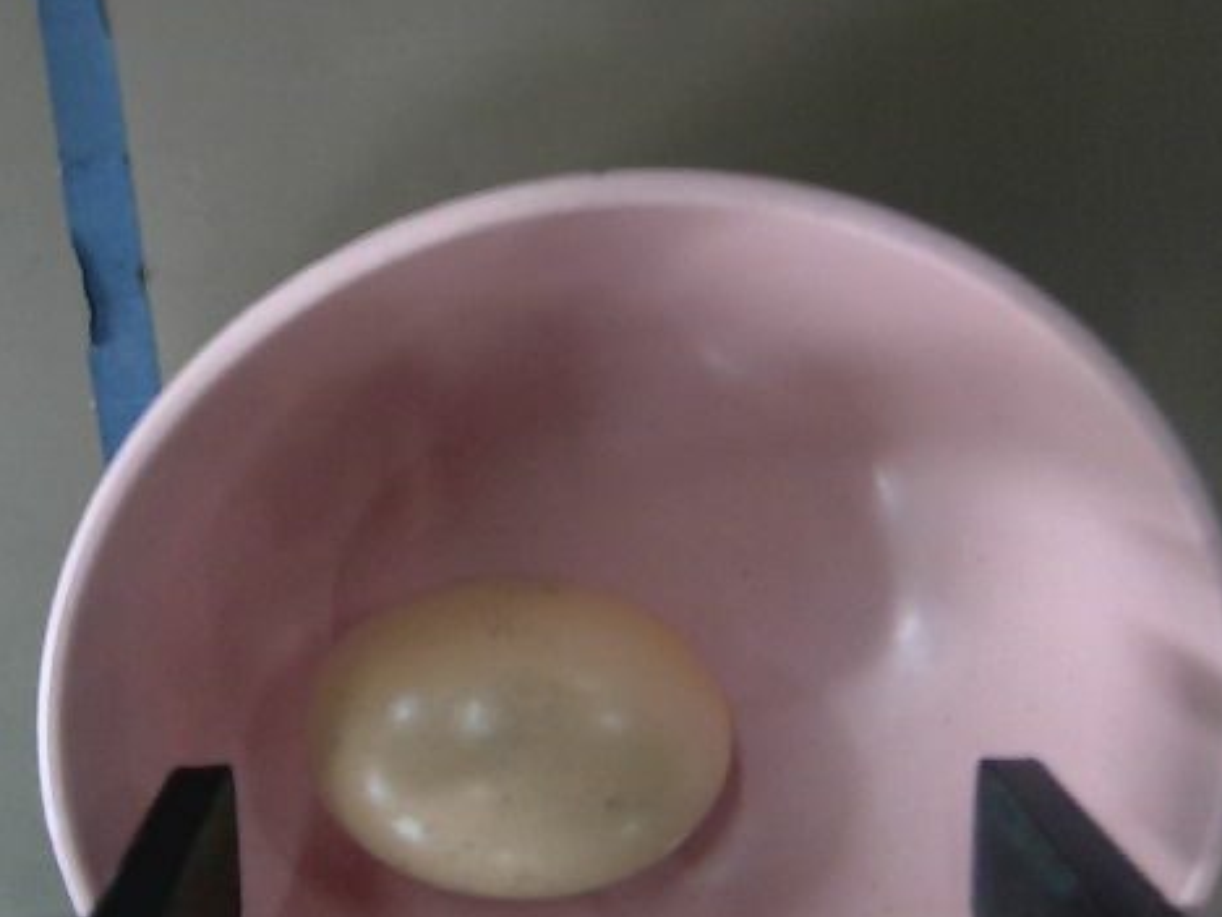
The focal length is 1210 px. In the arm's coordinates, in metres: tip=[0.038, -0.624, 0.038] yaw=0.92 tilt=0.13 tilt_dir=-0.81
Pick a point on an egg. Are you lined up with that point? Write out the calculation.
Egg: at (523, 738)
Going straight down, the gripper lands at: (596, 790)
Gap right in the picture: about -0.010 m
Gap up in the picture: about 0.008 m
Picture right, in the arm's axes = (cos(yaw), sin(yaw)) = (cos(0.92), sin(0.92)) = (0.606, 0.796)
Picture up, in the arm's axes = (-sin(yaw), cos(yaw)) = (-0.796, 0.606)
Move = gap right * picture right + gap up * picture up = -0.010 * (0.606, 0.796) + 0.008 * (-0.796, 0.606) = (-0.012, -0.003) m
Goal = tip + move = (0.038, -0.624) + (-0.012, -0.003) = (0.026, -0.627) m
Distance to move = sqrt((-0.012)^2 + (-0.003)^2) = 0.012 m
Lined up (within 0.02 m)? 0.012 < 0.02, so yes
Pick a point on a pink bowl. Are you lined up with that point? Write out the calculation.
Pink bowl: at (753, 406)
Going straight down, the gripper lands at: (596, 790)
Gap right in the picture: about 0.023 m
Gap up in the picture: about 0.047 m
Picture right, in the arm's axes = (cos(yaw), sin(yaw)) = (cos(0.92), sin(0.92)) = (0.606, 0.796)
Picture up, in the arm's axes = (-sin(yaw), cos(yaw)) = (-0.796, 0.606)
Move = gap right * picture right + gap up * picture up = 0.023 * (0.606, 0.796) + 0.047 * (-0.796, 0.606) = (-0.023, 0.047) m
Goal = tip + move = (0.038, -0.624) + (-0.023, 0.047) = (0.015, -0.577) m
Distance to move = sqrt((-0.023)^2 + 0.047^2) = 0.052 m
Lined up (within 0.02 m)? 0.052 >= 0.02, so no
